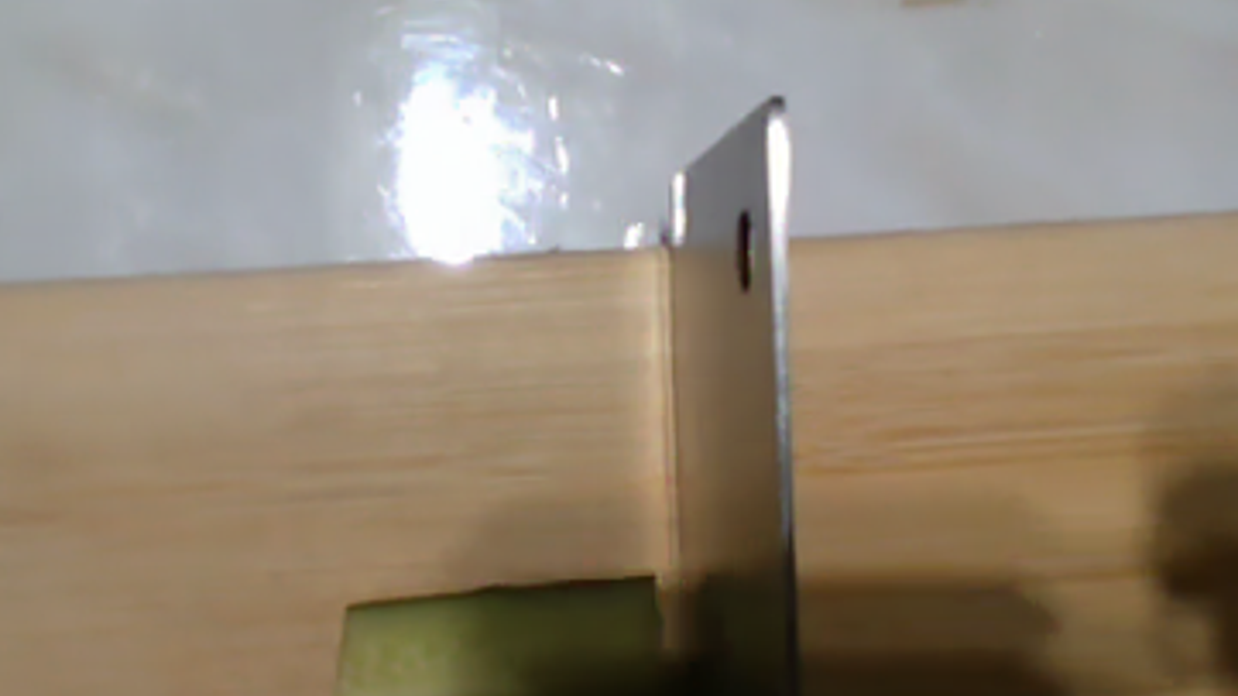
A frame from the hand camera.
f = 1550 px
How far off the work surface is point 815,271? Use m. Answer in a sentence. It's 0.018 metres up.
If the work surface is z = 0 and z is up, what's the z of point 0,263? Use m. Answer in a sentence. It's 0.000 metres up.
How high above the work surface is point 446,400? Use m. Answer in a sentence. It's 0.018 metres up.
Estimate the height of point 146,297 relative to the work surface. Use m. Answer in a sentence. It's 0.018 metres up.
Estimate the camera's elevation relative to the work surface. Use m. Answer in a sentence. The camera is at 0.273 metres.
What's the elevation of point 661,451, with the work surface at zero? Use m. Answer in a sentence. It's 0.018 metres up.
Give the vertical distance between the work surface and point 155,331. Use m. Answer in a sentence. Its height is 0.018 metres.
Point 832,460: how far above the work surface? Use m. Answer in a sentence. Its height is 0.018 metres.
